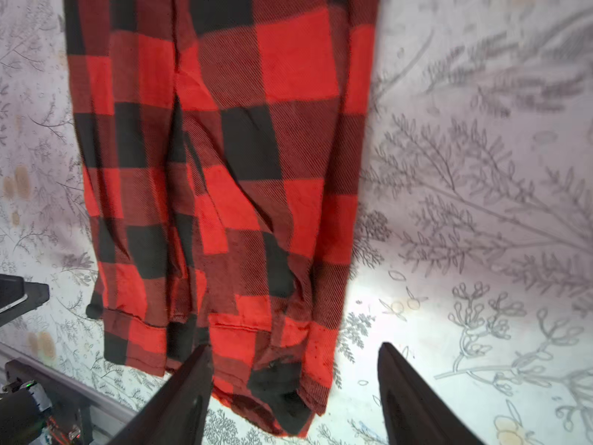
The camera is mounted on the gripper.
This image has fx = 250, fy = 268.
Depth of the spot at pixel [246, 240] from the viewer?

0.160 metres

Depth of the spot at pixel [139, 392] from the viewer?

0.262 metres

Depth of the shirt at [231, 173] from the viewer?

0.155 metres

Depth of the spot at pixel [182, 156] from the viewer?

0.187 metres

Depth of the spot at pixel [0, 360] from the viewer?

0.394 metres

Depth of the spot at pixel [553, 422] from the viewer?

0.123 metres

